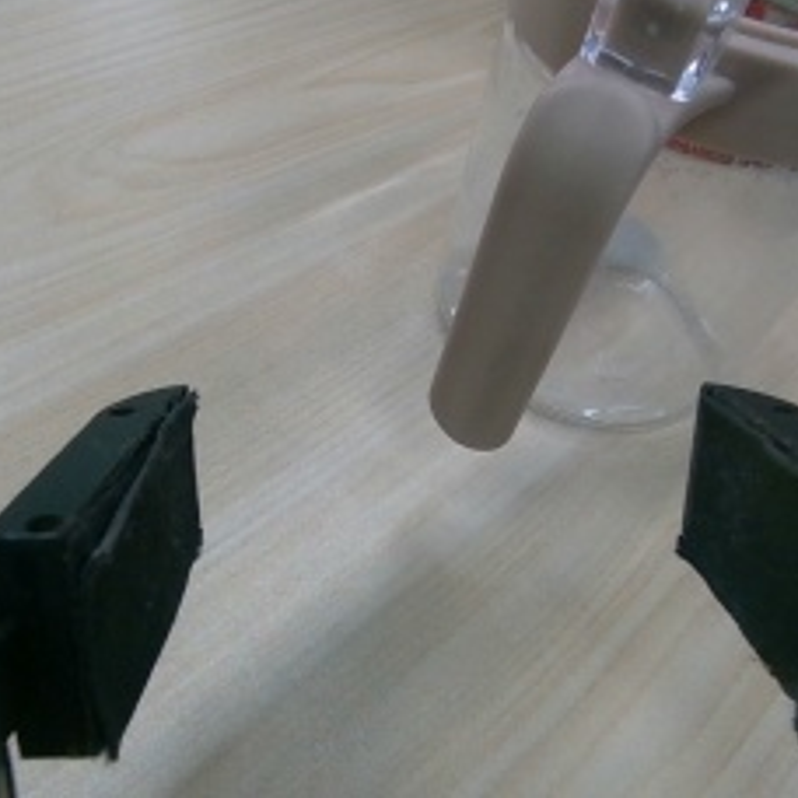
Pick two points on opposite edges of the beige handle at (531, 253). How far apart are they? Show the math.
True size: about 6.3 cm
Opposite edges: (435, 406), (639, 84)
Apparent size = sqrt((639 - 435)^2 + (406 - 84)^2) = 381 px
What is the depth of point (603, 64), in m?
0.105
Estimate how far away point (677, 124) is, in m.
0.105
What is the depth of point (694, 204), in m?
0.129
